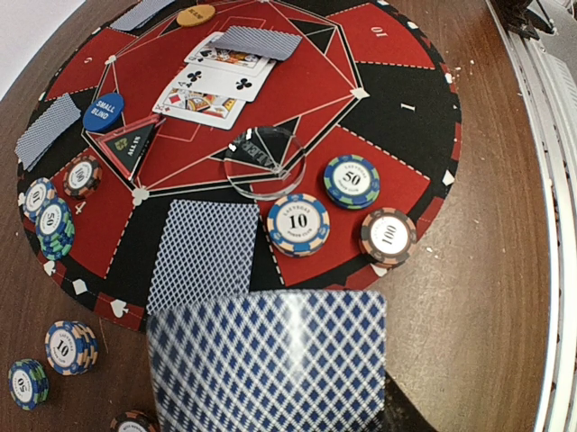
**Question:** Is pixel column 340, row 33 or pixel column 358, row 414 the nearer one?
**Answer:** Pixel column 358, row 414 is nearer the lens.

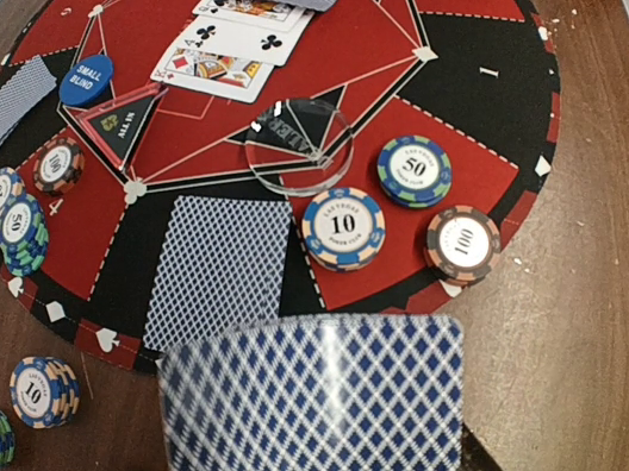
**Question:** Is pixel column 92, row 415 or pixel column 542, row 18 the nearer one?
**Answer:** Pixel column 92, row 415 is nearer the lens.

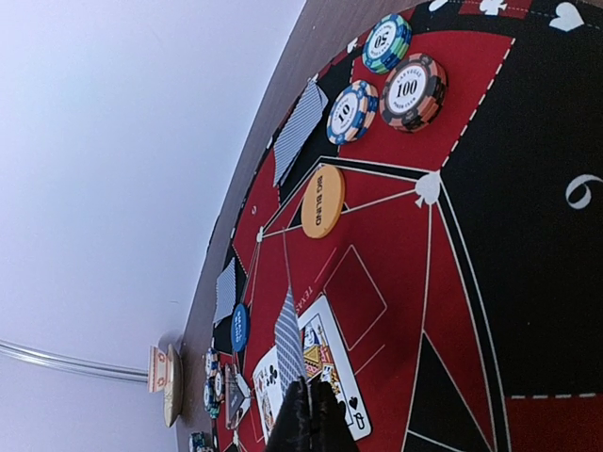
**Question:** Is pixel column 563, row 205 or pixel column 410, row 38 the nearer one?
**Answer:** Pixel column 563, row 205 is nearer the lens.

